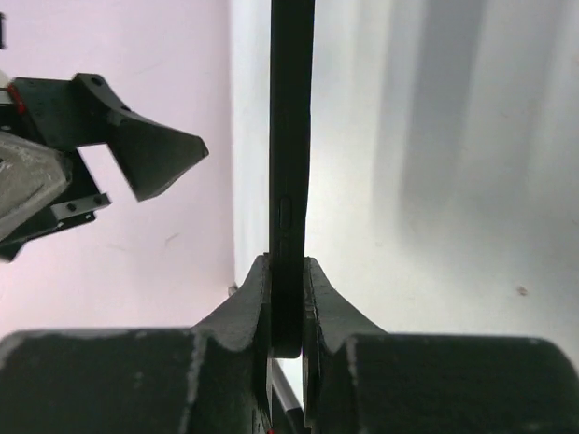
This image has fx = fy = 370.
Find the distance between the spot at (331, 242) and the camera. 30.9 centimetres
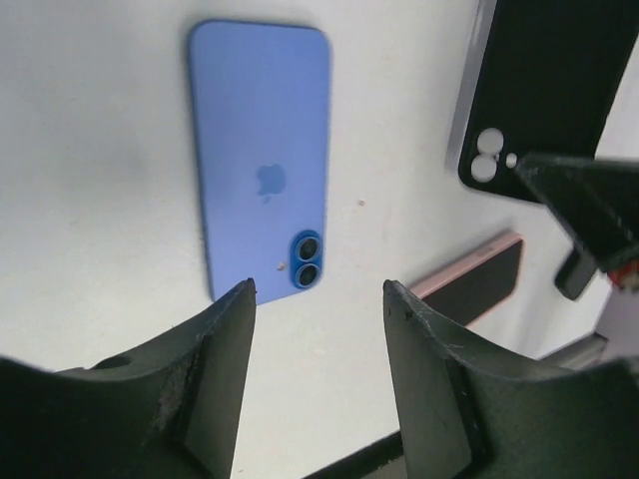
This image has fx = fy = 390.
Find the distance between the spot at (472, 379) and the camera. 6.0 centimetres
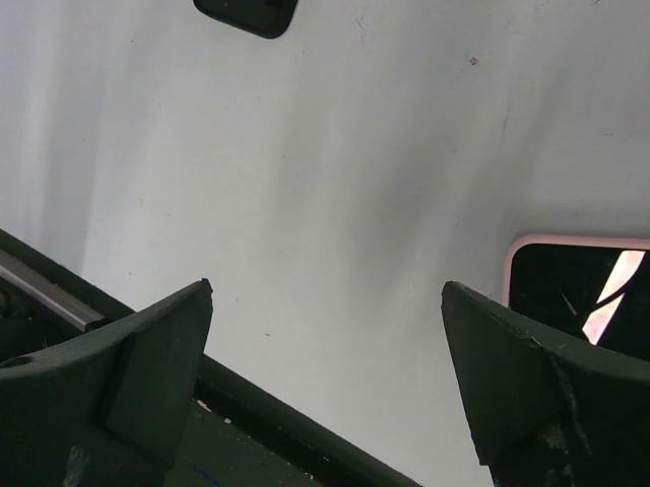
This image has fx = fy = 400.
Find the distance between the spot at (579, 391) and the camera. 6.7 centimetres
